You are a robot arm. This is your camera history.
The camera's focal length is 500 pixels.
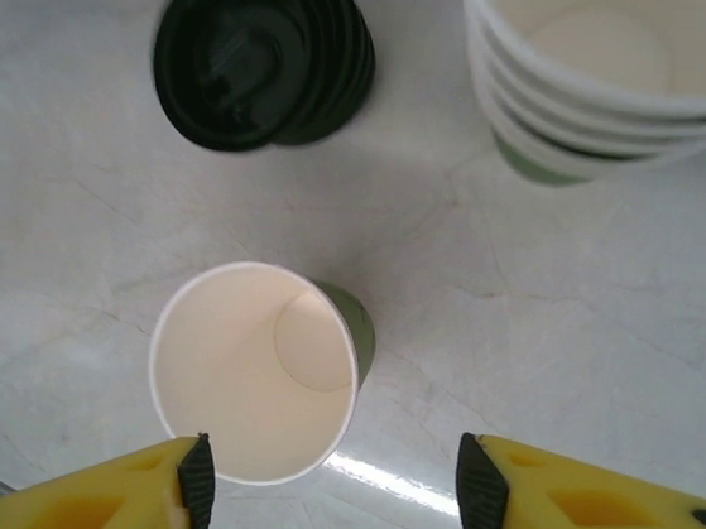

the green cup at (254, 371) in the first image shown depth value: 27.2 cm
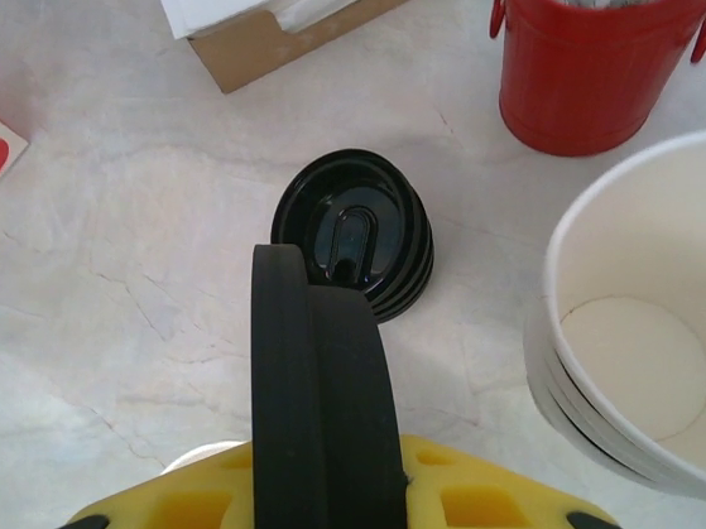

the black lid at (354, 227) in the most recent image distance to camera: 28.2 cm
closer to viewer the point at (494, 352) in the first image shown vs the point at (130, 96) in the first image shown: The point at (494, 352) in the first image shown
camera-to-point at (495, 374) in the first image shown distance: 27.4 cm
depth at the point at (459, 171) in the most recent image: 33.2 cm
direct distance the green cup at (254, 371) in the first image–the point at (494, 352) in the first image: 13.2 cm
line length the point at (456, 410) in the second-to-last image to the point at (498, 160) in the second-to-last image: 14.0 cm
